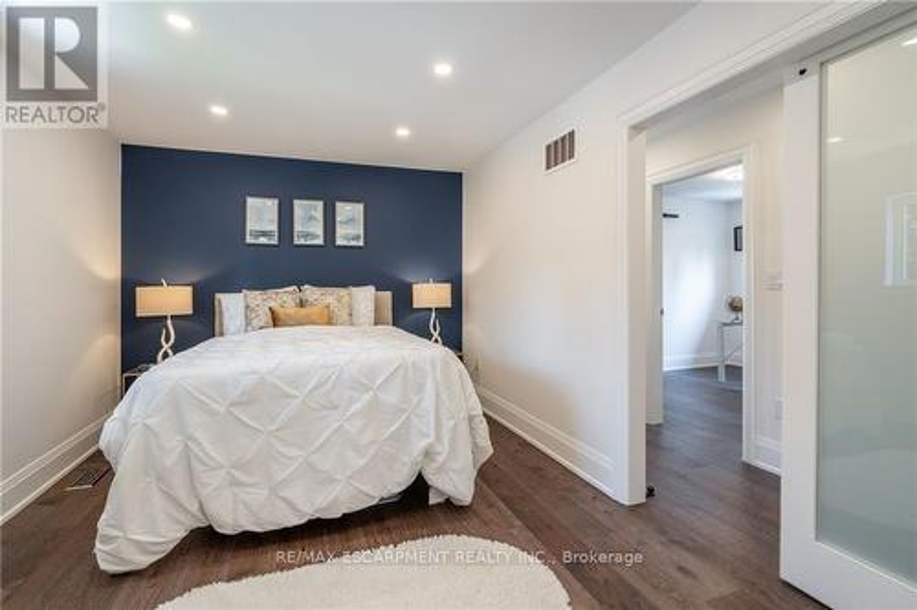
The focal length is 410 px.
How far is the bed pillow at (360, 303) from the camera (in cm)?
402.7
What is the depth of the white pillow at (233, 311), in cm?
373.0
